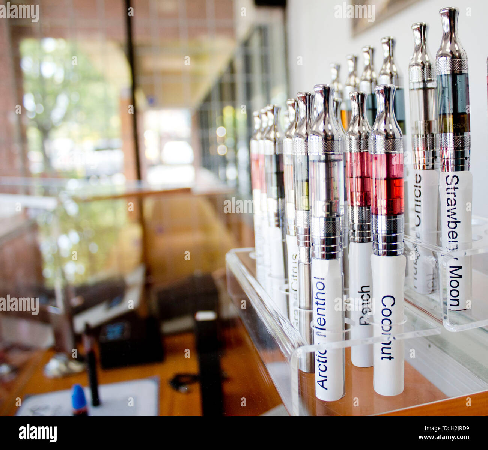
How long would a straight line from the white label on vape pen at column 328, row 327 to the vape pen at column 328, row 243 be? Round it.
Approximately 4 cm.
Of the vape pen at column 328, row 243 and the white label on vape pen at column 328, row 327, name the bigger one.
The vape pen is the bigger object.
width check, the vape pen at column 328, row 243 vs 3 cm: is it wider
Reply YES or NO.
NO
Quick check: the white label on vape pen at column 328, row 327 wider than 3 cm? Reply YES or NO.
NO
